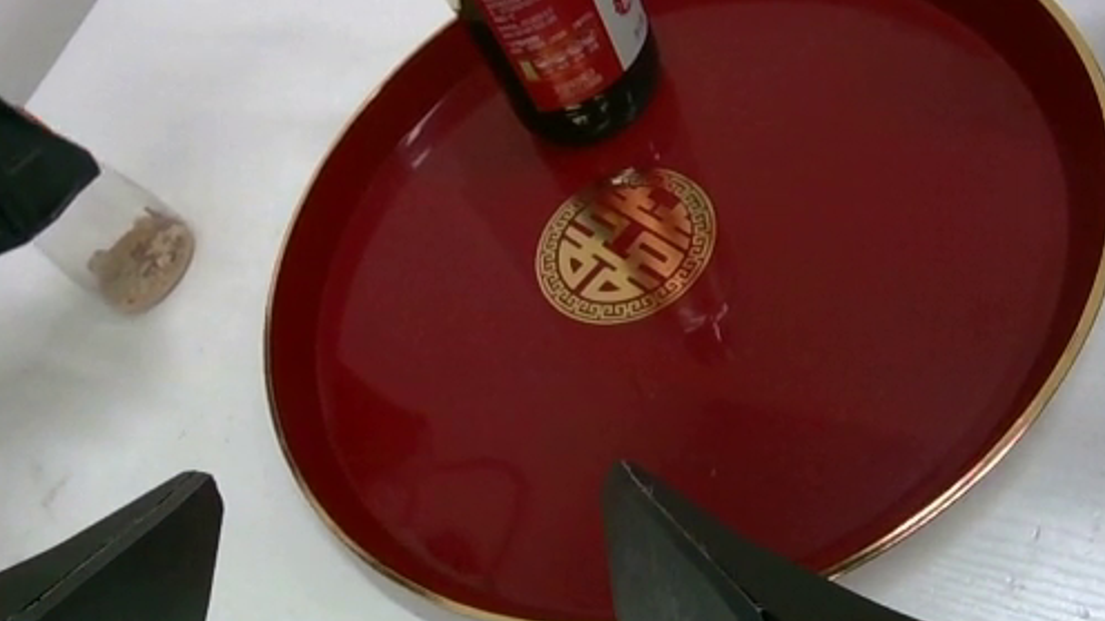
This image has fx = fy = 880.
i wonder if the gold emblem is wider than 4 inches no
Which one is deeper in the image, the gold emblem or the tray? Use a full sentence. Between the tray and the gold emblem, the one lying at greater depth is the gold emblem.
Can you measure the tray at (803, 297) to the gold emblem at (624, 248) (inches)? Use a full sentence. The actual distance between the tray at (803, 297) and the gold emblem at (624, 248) is close to 2.7 inches.
